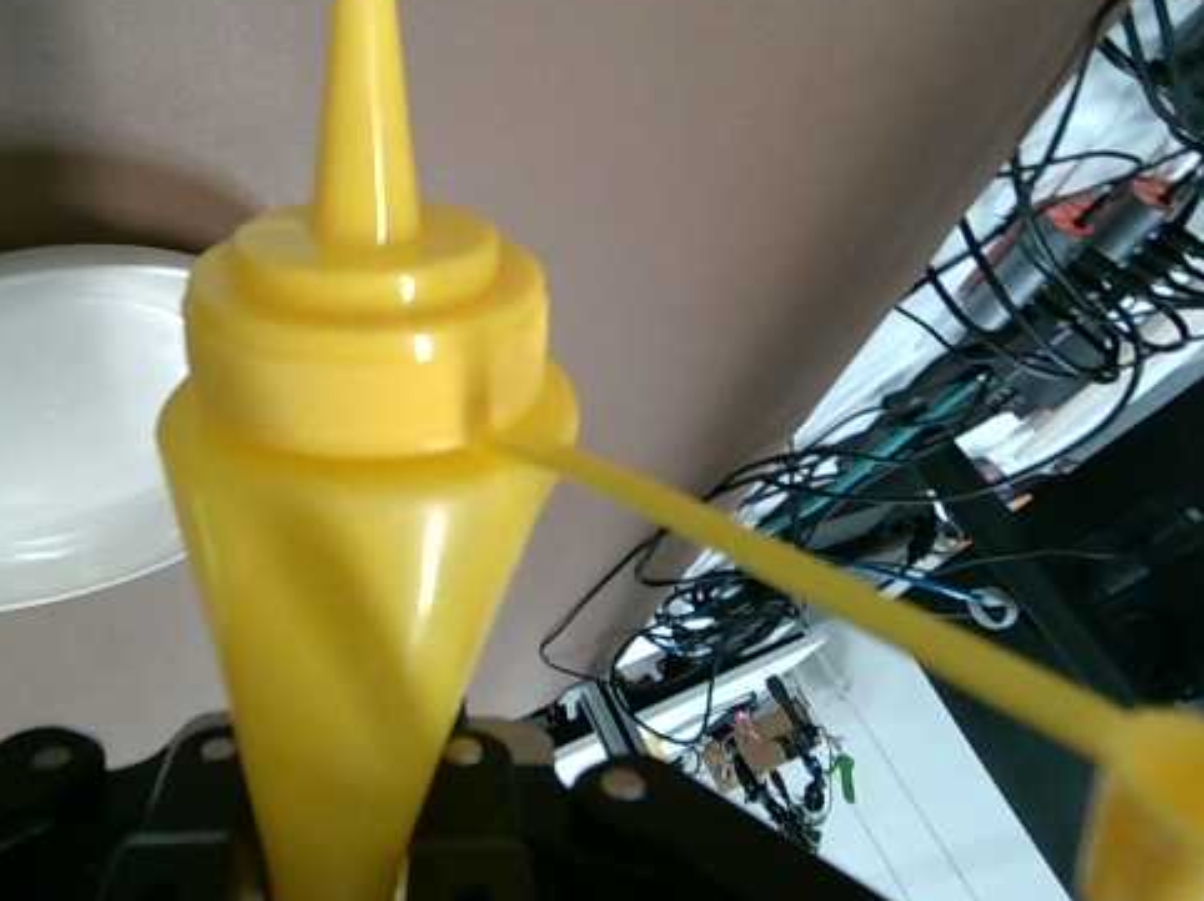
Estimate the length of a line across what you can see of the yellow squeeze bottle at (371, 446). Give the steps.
Actual size ≈ 3.9 cm
Endpoints: (189, 377), (539, 510)
Size in the image = √((539 − 189)² + (510 − 377)²) = 374 px
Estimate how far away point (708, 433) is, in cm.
63.7
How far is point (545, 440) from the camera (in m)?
0.097
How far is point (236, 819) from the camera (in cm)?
10.5
